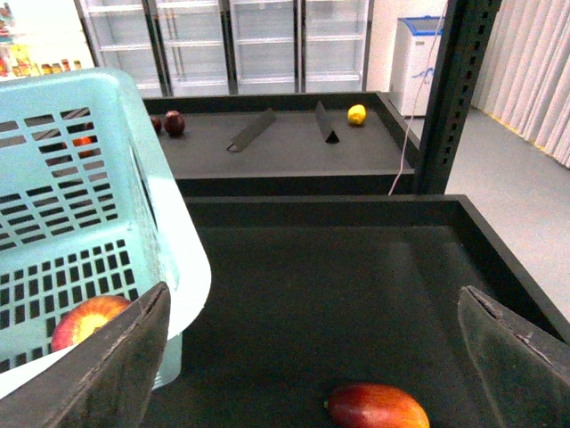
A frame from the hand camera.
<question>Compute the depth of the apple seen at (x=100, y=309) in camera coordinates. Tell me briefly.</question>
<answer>Maybe 30 centimeters.</answer>
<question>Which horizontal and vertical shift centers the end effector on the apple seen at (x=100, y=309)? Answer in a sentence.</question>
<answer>Jog 16 centimeters to the left and 15 centimeters down.</answer>
